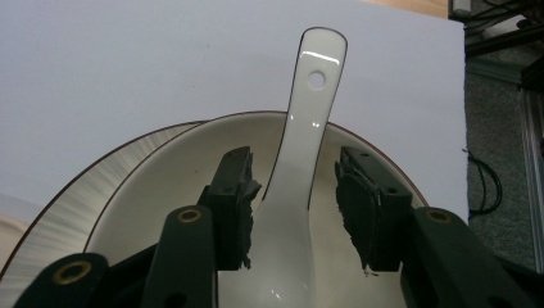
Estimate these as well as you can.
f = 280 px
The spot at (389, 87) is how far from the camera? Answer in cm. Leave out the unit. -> 20.6
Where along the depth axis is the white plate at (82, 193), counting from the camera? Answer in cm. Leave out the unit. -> 13.8
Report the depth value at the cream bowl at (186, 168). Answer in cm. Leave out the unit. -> 10.7
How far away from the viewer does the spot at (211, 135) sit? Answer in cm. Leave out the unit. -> 10.5
